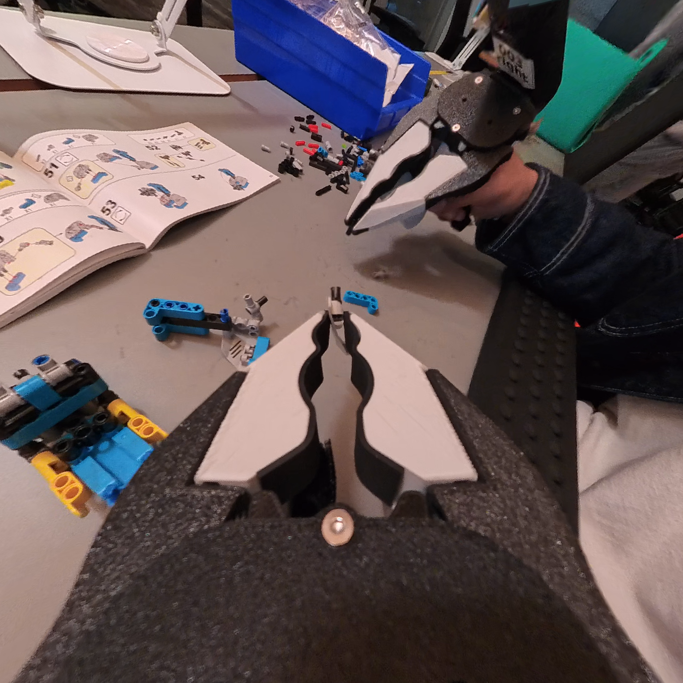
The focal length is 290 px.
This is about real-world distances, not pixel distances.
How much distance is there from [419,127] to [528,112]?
0.265 ft

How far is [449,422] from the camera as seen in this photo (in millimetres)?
77

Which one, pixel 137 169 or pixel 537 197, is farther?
pixel 537 197

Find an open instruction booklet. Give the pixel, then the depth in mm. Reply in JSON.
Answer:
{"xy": [111, 192], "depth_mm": 223}

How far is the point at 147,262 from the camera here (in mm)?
216

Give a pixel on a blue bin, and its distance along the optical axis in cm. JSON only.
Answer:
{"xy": [325, 63], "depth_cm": 42.4}

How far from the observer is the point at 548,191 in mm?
281

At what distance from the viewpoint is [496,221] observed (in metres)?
0.316

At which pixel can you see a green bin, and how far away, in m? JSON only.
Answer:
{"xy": [587, 85], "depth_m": 0.949}

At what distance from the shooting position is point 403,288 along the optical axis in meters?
0.304

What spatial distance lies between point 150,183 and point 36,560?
0.259 metres

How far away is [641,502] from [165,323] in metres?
0.358

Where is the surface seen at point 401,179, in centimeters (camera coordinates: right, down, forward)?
(5.4, -14.8, 26.1)

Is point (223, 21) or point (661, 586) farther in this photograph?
point (223, 21)

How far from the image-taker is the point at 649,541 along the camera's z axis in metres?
0.199

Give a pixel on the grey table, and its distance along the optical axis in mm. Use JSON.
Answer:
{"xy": [288, 236], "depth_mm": 286}

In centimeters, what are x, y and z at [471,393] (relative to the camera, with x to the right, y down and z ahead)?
(11.0, 4.4, 24.2)

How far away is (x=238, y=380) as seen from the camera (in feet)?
0.298

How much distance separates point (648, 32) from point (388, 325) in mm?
6680

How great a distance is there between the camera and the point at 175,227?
0.243 meters

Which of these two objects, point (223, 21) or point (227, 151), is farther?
point (223, 21)
